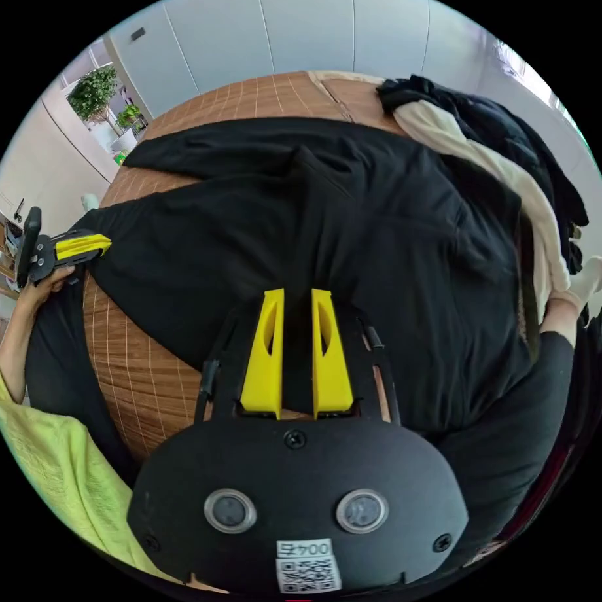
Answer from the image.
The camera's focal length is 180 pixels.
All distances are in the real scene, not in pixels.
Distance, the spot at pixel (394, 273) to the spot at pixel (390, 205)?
Straight line: 86 mm.
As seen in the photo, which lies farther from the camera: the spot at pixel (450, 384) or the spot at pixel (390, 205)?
The spot at pixel (390, 205), by depth.
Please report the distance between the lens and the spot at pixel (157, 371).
179 mm.
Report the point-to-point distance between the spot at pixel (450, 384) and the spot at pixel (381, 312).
I'd say 113 mm.
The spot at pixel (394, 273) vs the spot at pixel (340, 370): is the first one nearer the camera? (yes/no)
no
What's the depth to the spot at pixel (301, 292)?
That's 172 mm.
